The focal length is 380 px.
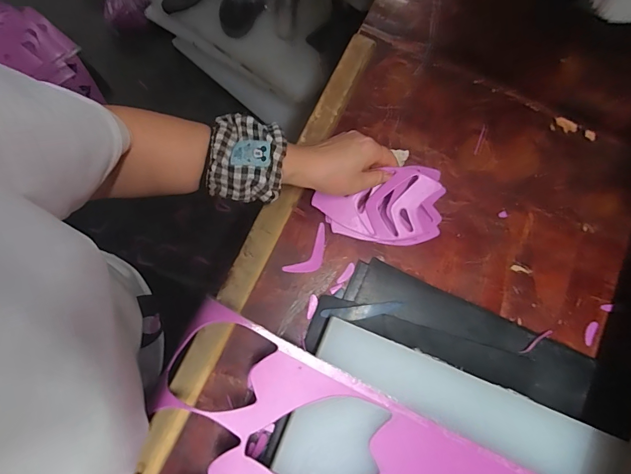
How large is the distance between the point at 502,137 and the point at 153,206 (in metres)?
1.18

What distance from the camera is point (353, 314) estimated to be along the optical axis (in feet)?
1.43

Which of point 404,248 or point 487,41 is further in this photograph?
point 487,41

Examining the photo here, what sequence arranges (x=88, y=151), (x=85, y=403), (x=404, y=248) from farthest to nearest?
(x=404, y=248), (x=88, y=151), (x=85, y=403)

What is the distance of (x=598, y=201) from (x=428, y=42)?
30.5 centimetres

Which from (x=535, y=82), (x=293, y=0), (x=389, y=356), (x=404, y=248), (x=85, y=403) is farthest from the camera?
(x=293, y=0)

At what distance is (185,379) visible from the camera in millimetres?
397

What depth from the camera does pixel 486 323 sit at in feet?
1.47

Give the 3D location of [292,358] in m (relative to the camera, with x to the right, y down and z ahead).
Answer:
(-0.024, 0.128, 0.394)

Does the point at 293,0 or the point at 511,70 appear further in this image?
the point at 293,0

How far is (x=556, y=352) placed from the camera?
44.2cm

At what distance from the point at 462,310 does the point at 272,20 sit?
3.674ft

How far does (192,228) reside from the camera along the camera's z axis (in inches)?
52.73

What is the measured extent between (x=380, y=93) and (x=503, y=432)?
422 millimetres

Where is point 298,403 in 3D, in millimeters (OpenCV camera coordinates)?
(-17, 172, 388)

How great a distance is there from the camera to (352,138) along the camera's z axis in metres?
0.40

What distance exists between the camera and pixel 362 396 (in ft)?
1.29

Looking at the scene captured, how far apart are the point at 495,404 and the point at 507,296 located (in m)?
0.13

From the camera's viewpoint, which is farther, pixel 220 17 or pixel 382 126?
pixel 220 17

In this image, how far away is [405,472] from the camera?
15.03 inches

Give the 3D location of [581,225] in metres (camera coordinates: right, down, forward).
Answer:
(0.340, -0.015, 0.479)

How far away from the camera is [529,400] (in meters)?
0.40

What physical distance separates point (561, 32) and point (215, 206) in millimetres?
1120
